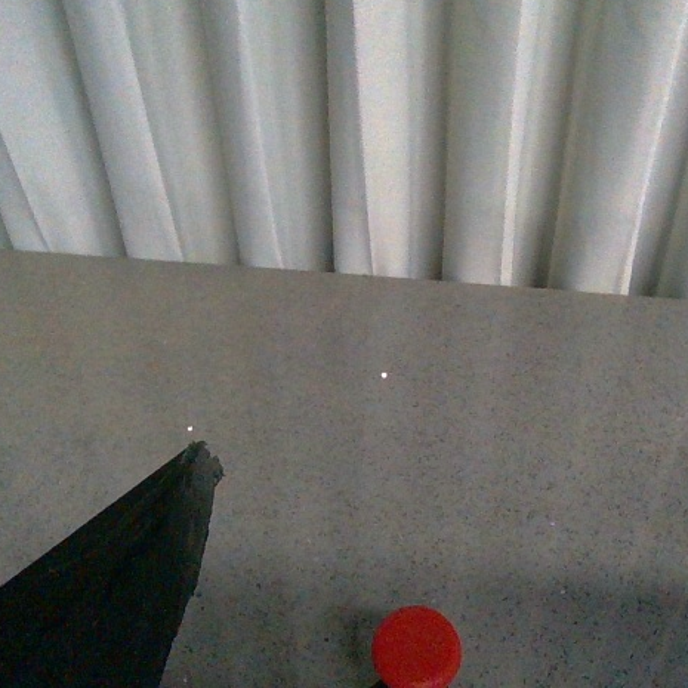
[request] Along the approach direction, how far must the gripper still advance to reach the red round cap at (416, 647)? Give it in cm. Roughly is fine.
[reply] 7
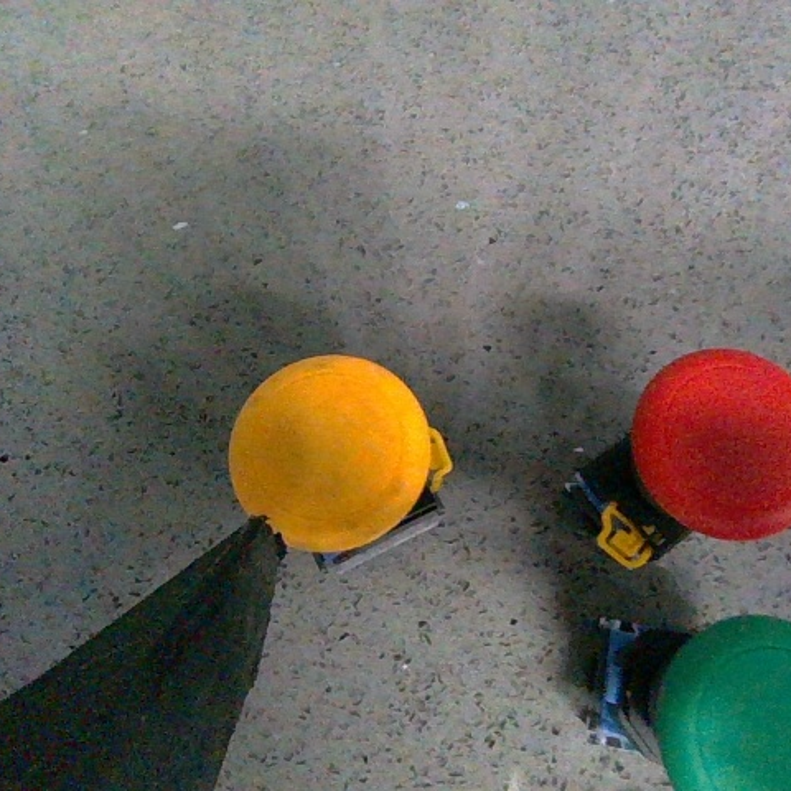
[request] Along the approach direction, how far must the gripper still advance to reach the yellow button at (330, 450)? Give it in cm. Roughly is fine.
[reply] 2
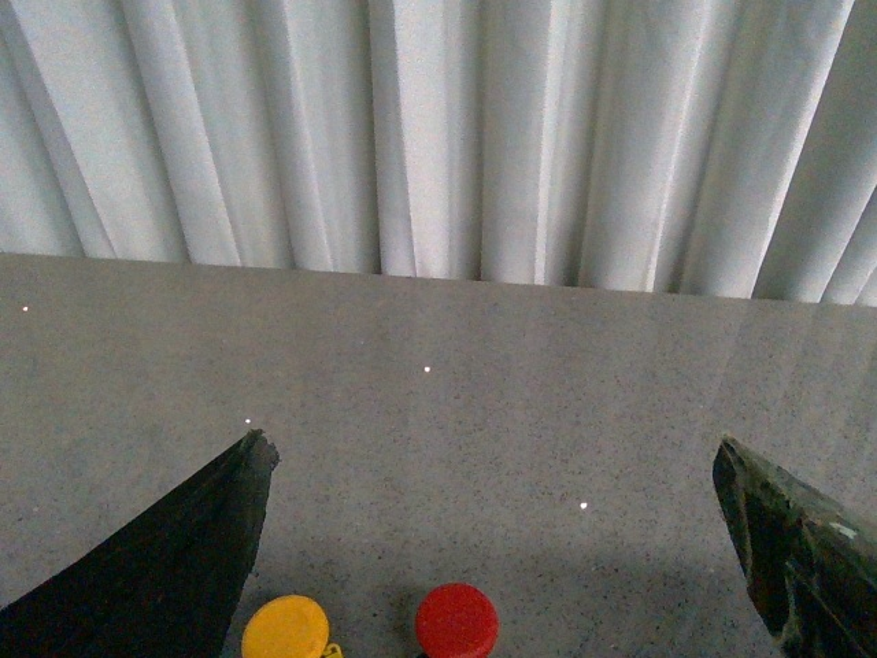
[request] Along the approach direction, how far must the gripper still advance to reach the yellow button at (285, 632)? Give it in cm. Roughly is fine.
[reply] 6
